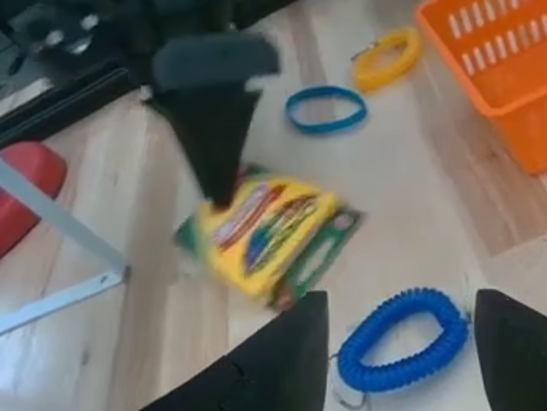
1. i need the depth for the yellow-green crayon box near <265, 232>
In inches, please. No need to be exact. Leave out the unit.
12
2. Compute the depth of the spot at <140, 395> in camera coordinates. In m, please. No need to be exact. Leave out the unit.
0.28
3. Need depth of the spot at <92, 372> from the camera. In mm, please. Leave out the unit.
317
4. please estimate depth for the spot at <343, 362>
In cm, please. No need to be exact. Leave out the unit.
21
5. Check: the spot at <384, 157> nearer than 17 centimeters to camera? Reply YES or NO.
NO
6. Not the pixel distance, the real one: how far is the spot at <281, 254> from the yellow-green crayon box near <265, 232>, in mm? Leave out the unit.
21
